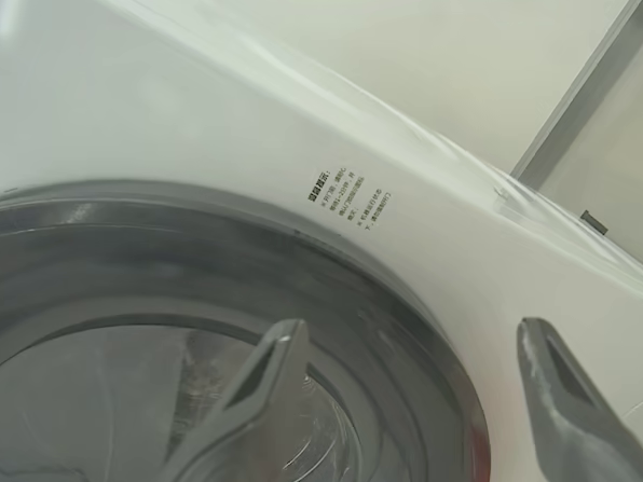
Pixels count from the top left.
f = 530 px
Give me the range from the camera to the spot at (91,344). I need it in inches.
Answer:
16.2 inches.
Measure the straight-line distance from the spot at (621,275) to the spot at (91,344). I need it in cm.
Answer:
40.0 centimetres.
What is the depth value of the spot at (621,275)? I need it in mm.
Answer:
388 millimetres.
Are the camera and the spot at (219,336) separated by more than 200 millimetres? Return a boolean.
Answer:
True
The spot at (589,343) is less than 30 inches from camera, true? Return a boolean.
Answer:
True
